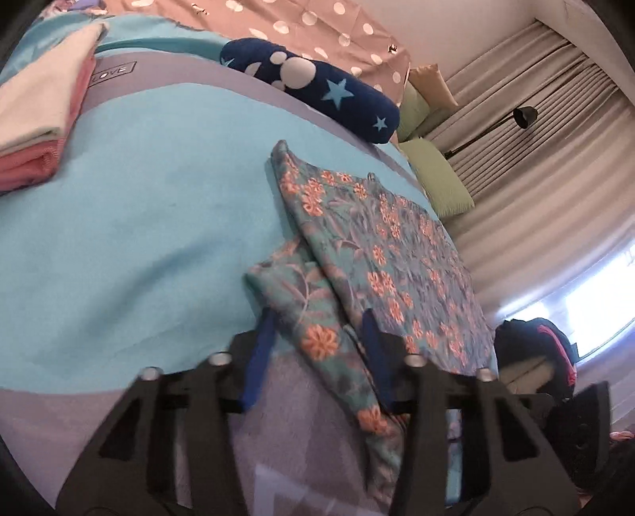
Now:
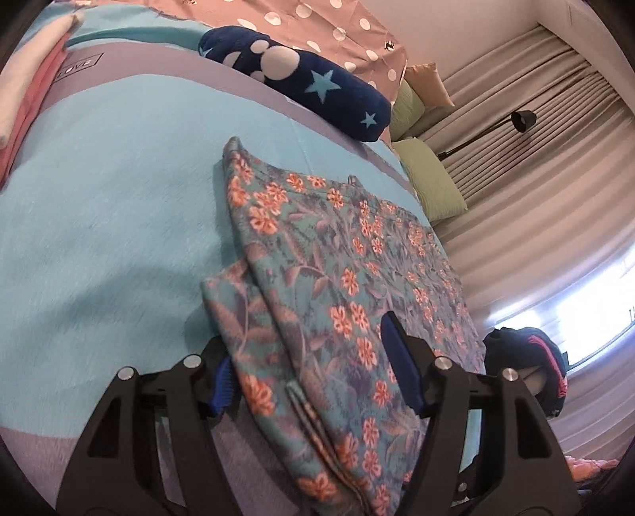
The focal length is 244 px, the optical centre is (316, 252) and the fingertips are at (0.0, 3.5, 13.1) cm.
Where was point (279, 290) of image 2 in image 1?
[331, 255]
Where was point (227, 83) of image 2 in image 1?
[258, 92]
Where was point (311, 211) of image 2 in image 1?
[344, 200]
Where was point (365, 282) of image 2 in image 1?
[390, 257]
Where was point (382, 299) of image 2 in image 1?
[404, 272]
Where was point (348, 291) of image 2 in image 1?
[378, 262]
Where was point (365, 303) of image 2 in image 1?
[391, 272]
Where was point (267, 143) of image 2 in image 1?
[301, 146]
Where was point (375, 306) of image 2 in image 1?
[399, 276]
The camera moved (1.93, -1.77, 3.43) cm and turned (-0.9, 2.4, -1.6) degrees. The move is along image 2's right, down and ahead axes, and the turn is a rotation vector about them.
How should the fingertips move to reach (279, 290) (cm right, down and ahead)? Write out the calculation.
Same point in image 1: (331, 255)
Lens distortion: small
Without the rotation = (331, 255) rotated by (0.9, -2.4, 1.6) degrees = (321, 251)
Disparity in x = 321 - 279 = 42 px
Pixels from centre = 321 - 316 = 5 px
Depth = (focal length · move right - pixels from centre · move ahead) / disparity = (244 · 1.93 - 5 · 3.43) / 42 = (470.92 - 17.15) / 42 = 453.77 / 42 = 10.8 cm
Right of the camera = (x - centre x) · depth / focal length = (279 - 316) · 10.8 / 244 = -1.6 cm
Down from the camera = (y - centre y) · depth / focal length = (290 - 252) · 10.8 / 244 = 1.7 cm
Offset = (right, down, depth) - fingertips = (-1.6, 1.7, 10.8) - (0.0, 3.5, 13.1) = (-1.6, -1.8, -2.3) cm
Is that point where the fingertips would close? no
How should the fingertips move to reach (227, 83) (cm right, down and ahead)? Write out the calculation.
Same point in image 1: (258, 92)
Lens distortion: too large to triangulate
Depth ≈ 21.0 cm
Right of the camera ≈ -9.9 cm
Down from the camera ≈ -18.8 cm
Offset = (right, down, depth) - fingertips = (-9.9, -18.8, 21.0) - (0.0, 3.5, 13.1) = (-9.9, -22.3, 7.9) cm
Is that point where the fingertips would close? no
